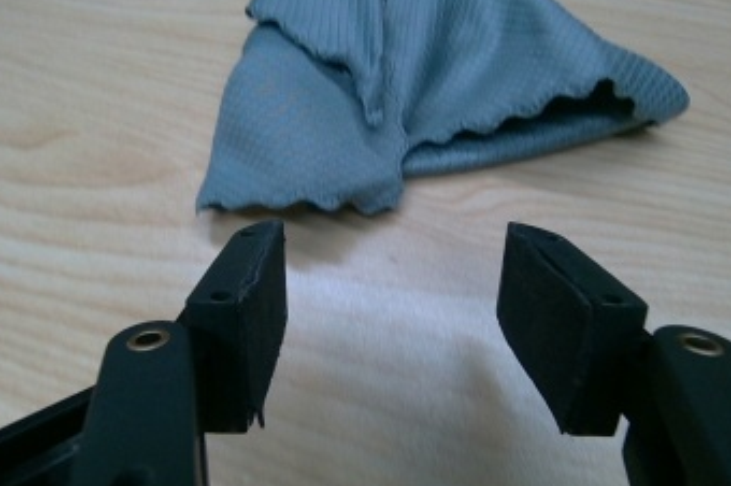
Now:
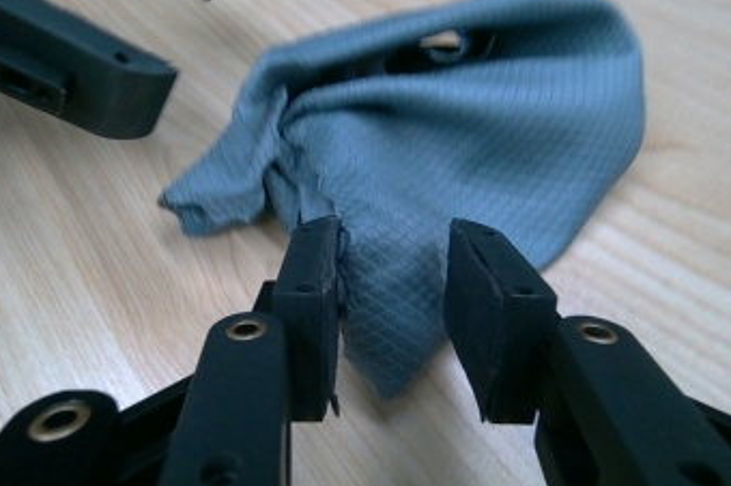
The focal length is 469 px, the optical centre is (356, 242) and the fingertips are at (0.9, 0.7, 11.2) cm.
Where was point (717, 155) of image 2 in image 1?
[90, 132]
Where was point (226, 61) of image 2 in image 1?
out of view
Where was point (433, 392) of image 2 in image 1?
out of view
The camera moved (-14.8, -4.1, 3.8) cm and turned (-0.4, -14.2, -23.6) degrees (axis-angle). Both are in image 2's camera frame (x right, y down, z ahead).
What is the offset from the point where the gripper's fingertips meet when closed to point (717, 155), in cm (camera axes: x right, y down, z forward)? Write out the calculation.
Same point in image 1: (90, 132)
Lens distortion: small
Without the rotation = (90, 132) rotated by (0.4, 14.2, 23.6) degrees = (283, 71)
Shift in x = 283 - 717 = -434 px
Pixels from centre = 283 - 356 = -73 px
Depth = (focal length * move right - pixels from centre * move ahead) / shift = (469 * (-14.8) - (-73) * 3.8) / (-434) = (-6941.2 - (-277.4)) / (-434) = -6663.8 / (-434) = 15.4 cm
Right of the camera = (x - centre x) * depth / focal length = (717 - 356) * 15.4 / 469 = 11.9 cm
Down from the camera = (y - centre y) * depth / focal length = (155 - 242) * 15.4 / 469 = -2.9 cm
Offset = (right, down, depth) - fingertips = (11.9, -2.9, 15.4) - (0.9, 0.7, 11.2) = (11.0, -3.6, 4.2) cm
Would closing now pinch that exact spot? no
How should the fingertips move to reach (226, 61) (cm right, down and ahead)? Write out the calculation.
Same point in image 1: out of view, so can't triangulate
Depth by eye: about 19.4 cm
Right of the camera = (x - centre x) * depth / focal length = (226 - 356) * 19.4 / 469 = -5.4 cm
Down from the camera = (y - centre y) * depth / focal length = (61 - 242) * 19.4 / 469 = -7.5 cm
Offset = (right, down, depth) - fingertips = (-5.4, -7.5, 19.4) - (0.9, 0.7, 11.2) = (-6.3, -8.2, 8.2) cm
Would closing now pinch that exact spot? no
